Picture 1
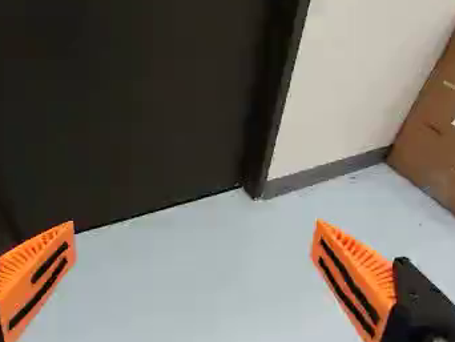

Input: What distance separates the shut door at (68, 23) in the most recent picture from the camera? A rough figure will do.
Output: 666 mm
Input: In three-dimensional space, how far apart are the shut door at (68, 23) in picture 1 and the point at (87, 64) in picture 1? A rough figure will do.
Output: 103 mm
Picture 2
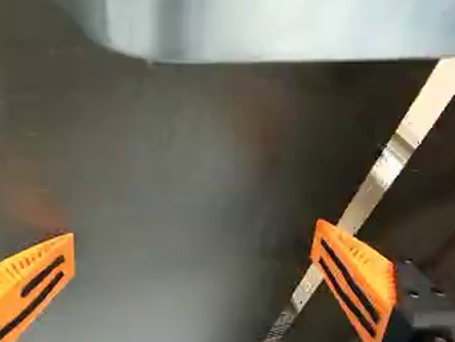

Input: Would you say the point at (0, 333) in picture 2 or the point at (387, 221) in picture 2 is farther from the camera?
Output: The point at (387, 221) in picture 2
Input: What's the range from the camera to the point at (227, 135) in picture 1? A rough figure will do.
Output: 1078 mm
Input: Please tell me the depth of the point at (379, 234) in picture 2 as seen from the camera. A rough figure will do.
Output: 221 mm
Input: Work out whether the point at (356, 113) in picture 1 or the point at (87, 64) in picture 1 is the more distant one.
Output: The point at (356, 113) in picture 1
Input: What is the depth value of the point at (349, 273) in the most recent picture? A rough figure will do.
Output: 153 mm
